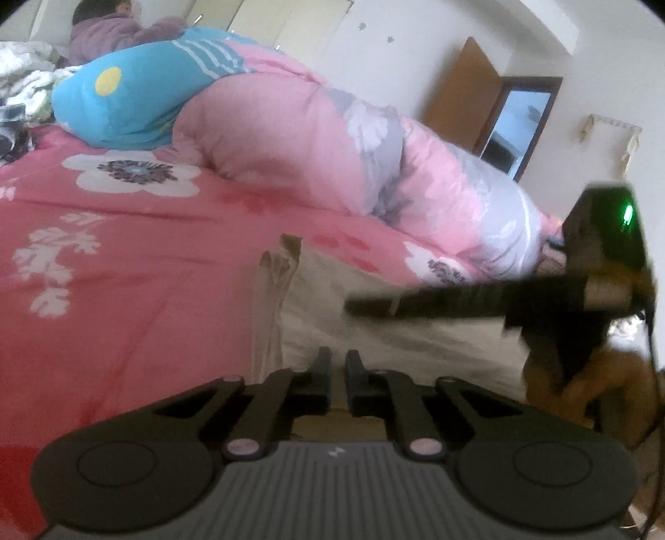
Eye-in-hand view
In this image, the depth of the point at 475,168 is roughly 65.4cm.
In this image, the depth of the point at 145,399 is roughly 12.7cm.
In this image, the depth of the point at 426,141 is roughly 60.2cm.
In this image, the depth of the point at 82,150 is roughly 36.7cm.
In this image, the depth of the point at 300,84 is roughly 51.5cm.
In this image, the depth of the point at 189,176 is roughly 46.3cm.
